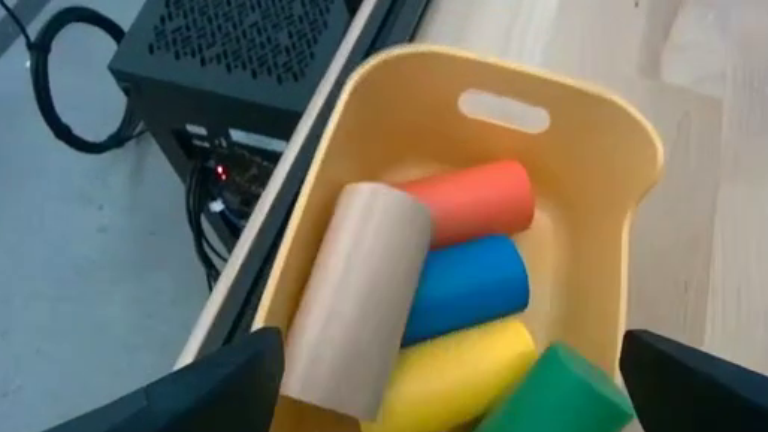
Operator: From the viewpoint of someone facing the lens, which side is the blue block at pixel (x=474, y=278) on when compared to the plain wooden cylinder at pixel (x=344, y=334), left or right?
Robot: left
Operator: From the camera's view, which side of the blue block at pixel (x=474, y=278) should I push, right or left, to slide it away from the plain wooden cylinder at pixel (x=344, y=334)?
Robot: left
